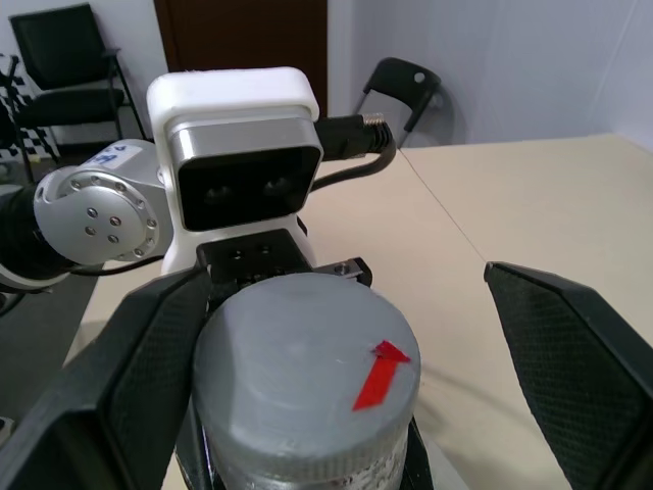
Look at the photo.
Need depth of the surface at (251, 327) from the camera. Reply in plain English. Roughly 0.083 meters from the viewpoint.
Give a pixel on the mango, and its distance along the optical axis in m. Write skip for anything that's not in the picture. skip
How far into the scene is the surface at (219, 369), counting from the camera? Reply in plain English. It's about 0.078 meters away.
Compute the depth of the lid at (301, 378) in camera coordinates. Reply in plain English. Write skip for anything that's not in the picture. It's roughly 0.073 meters from the lens.
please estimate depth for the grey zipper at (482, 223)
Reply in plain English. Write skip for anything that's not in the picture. skip
